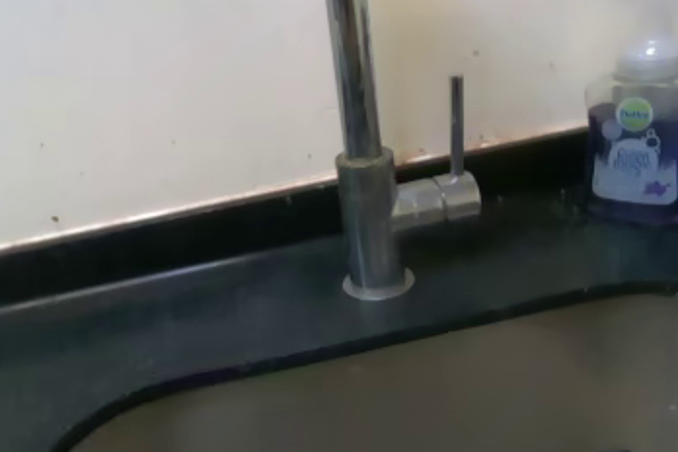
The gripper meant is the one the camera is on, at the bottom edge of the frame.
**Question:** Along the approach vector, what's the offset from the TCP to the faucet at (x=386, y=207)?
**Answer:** 27.0 centimeters

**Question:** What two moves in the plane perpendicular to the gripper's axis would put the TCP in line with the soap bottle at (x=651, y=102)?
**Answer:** 22.9 centimeters to the right; 3.5 centimeters down

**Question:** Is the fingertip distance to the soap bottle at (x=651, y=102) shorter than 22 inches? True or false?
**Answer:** true

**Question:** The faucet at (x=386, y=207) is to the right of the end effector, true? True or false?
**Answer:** true

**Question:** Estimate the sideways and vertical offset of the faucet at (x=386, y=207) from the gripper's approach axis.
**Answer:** 6.1 centimeters to the right; 8.5 centimeters down

